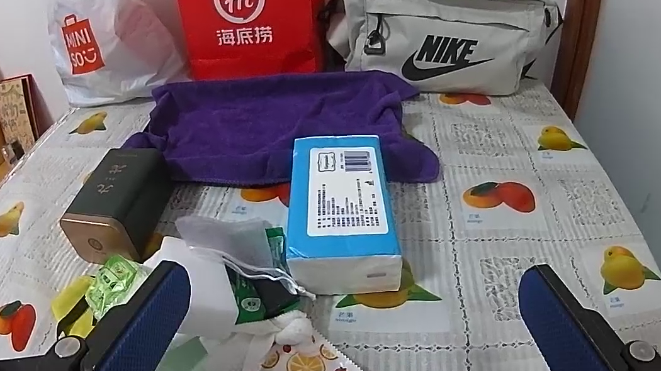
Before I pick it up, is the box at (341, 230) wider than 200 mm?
no

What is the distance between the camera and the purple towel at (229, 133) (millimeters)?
510 mm

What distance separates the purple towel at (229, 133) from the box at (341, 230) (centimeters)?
27.7 cm

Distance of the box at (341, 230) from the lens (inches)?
11.9 in

